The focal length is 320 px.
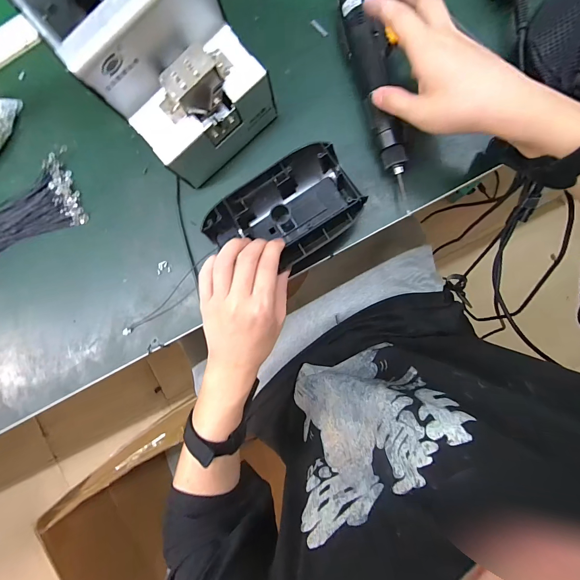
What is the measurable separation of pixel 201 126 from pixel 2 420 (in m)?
0.424

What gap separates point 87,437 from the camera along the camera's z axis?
1.156m

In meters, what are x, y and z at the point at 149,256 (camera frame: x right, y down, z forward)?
(-0.166, -0.039, 0.374)

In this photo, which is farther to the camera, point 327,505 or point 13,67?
point 13,67

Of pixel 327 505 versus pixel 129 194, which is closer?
pixel 327 505

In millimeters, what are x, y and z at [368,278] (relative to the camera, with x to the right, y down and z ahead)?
(130, -19, 523)

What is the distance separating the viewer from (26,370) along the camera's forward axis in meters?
0.387

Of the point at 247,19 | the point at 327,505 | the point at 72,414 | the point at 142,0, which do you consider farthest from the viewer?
the point at 72,414

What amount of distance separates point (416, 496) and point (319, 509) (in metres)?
0.107

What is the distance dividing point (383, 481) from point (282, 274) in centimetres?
21.2

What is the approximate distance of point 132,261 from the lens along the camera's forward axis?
37.7cm

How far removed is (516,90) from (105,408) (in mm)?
1367

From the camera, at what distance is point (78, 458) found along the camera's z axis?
3.780ft

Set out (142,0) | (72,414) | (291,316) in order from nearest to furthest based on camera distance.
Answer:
(142,0), (291,316), (72,414)

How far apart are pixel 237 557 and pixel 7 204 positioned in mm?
477

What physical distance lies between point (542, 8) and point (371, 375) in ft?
1.389

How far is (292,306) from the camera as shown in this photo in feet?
1.866

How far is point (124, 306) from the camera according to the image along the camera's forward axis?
37.7cm

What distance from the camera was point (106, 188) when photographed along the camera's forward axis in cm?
37.9

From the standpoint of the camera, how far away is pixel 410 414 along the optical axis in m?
0.280

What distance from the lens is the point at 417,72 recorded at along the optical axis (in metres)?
0.255

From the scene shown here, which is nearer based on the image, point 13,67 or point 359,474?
point 359,474

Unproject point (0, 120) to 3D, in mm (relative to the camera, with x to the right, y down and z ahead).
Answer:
(-343, -200, 374)
